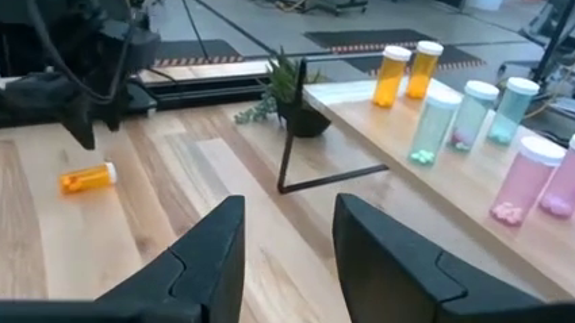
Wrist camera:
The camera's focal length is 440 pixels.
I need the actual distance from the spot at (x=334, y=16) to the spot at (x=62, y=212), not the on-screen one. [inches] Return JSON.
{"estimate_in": 181.0}
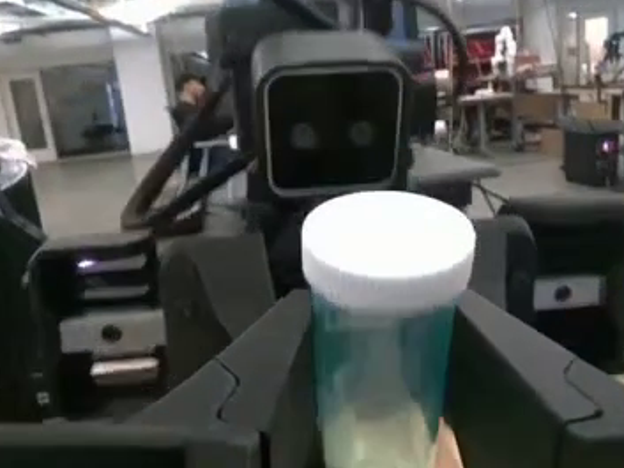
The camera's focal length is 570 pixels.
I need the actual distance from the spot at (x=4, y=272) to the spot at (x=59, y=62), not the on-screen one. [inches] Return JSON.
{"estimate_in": 177.1}
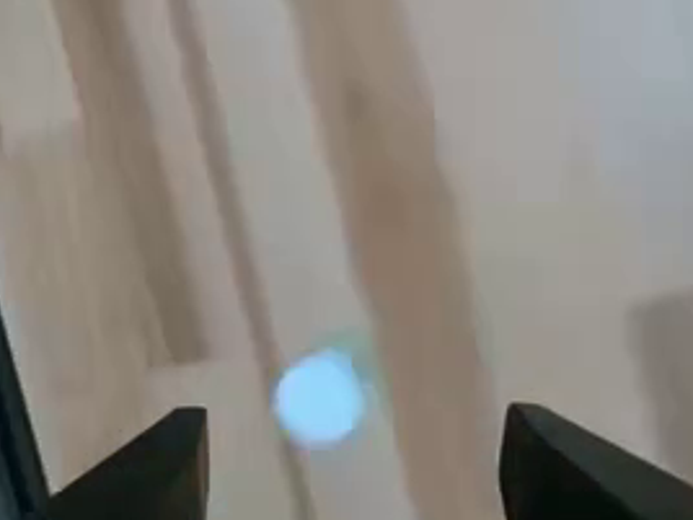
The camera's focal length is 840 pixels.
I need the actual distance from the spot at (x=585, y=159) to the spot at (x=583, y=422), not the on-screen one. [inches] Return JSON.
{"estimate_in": 3.7}
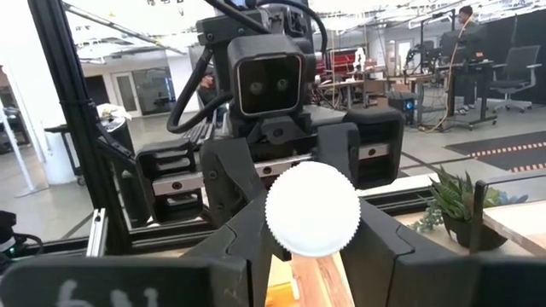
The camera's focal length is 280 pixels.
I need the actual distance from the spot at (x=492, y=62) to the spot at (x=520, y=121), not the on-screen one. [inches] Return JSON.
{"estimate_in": 38.3}
